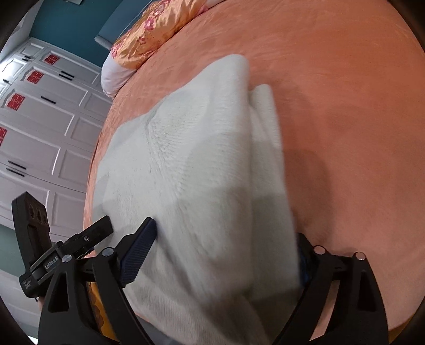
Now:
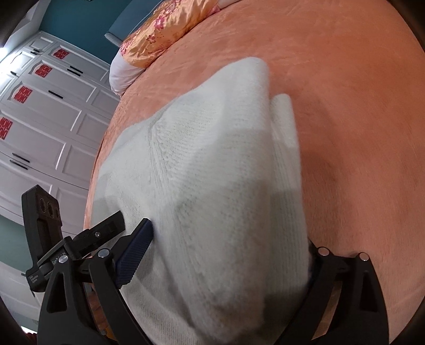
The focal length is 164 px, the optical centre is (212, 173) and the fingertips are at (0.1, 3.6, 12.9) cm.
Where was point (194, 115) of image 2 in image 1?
[184, 110]
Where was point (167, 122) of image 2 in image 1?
[161, 118]
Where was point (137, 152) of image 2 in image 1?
[135, 148]
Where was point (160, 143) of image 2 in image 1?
[157, 137]
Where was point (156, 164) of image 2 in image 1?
[155, 156]
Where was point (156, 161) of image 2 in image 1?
[155, 153]
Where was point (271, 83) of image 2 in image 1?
[252, 76]
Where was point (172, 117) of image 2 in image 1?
[165, 114]
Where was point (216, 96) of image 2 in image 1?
[203, 92]
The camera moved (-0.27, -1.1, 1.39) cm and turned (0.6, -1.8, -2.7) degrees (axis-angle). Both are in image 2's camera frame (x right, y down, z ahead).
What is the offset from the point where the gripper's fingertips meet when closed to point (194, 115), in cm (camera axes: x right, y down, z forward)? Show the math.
In image 1: (184, 110)
Lens distortion: small
Corrected for the turn = (184, 110) rotated by (-0.6, 1.8, 2.7) degrees = (192, 111)
Shift in y = 111 - 115 = -4 px, too small to triangulate
Depth: about 11.8 cm
Right of the camera: about -1.4 cm
Down from the camera: about -4.4 cm
Offset = (right, down, depth) - fingertips = (-1.4, -4.4, 11.8) - (0.1, 3.6, 12.9) = (-1.5, -8.0, -1.1) cm
Is that point where the fingertips would close? no
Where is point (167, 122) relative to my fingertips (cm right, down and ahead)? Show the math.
In image 1: (161, 118)
Lens distortion: small
Corrected for the turn = (161, 118) rotated by (-0.6, 1.8, 2.7) degrees = (169, 118)
Shift in y = 118 - 122 = -4 px, too small to triangulate
Depth: about 13.3 cm
Right of the camera: about -3.9 cm
Down from the camera: about -4.4 cm
Offset = (right, down, depth) - fingertips = (-3.9, -4.4, 13.3) - (0.1, 3.6, 12.9) = (-4.0, -8.0, 0.4) cm
Is that point where the fingertips would close? no
